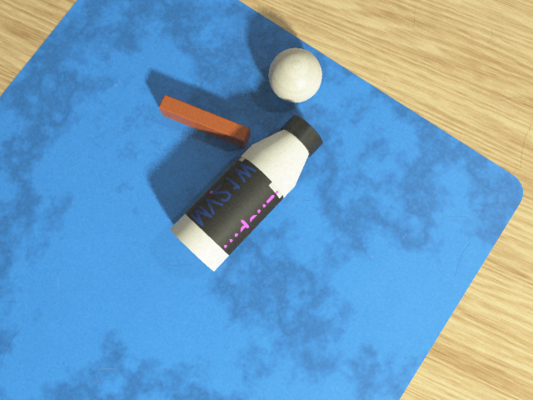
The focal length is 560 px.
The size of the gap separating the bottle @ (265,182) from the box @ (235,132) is 0.3 inches.
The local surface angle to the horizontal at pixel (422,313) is 0 deg.
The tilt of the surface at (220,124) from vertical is 90 deg.
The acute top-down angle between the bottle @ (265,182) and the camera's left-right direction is 47 deg.
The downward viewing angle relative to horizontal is 80 deg.
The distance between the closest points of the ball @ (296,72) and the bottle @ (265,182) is 0.5 inches.
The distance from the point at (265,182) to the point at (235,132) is 2.0 inches.
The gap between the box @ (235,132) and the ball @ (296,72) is 1.3 inches.
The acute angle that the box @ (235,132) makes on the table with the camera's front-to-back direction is 65 deg.
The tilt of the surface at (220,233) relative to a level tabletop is 25 deg.
